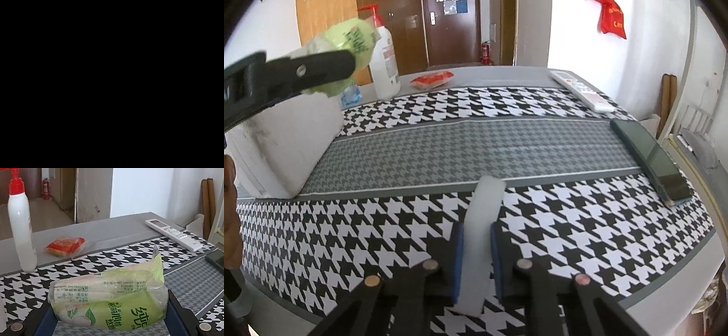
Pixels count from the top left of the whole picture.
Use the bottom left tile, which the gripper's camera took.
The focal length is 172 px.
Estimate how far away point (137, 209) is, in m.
1.59
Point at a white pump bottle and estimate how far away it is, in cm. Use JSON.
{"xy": [21, 220], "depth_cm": 25.8}
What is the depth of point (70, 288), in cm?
10.1
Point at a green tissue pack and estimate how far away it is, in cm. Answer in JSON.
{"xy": [109, 298], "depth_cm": 9.7}
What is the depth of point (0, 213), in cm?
262.9
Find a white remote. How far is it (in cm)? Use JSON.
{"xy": [174, 234], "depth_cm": 44.7}
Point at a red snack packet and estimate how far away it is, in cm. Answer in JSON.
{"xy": [66, 245], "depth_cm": 35.7}
